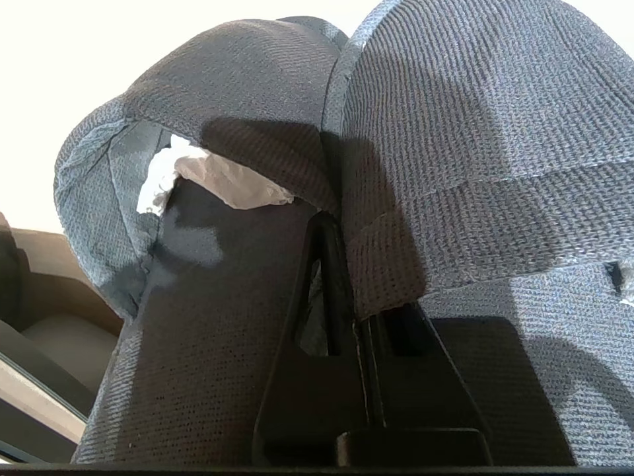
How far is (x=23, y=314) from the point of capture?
1.553 ft

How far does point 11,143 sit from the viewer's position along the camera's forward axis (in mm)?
404

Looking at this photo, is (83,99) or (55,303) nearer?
(83,99)

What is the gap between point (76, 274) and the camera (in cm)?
45.6

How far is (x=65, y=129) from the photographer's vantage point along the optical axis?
0.40m

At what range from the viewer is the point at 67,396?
11.39 inches

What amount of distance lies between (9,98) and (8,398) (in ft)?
0.93

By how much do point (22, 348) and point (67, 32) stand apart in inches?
10.69

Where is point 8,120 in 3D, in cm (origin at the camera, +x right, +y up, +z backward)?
(-29.3, 11.2, -39.5)

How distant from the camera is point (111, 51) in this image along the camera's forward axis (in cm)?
37.6

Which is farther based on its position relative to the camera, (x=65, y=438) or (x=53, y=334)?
(x=53, y=334)

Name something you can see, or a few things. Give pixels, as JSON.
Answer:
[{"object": "slippers", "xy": [479, 132]}]

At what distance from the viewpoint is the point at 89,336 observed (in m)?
0.45

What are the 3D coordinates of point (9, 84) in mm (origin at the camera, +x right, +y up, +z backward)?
(-284, 142, -383)

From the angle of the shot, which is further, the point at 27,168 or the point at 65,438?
the point at 27,168

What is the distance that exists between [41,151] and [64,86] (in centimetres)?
6.9

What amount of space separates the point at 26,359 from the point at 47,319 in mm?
207

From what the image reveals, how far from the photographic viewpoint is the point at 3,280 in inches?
16.44
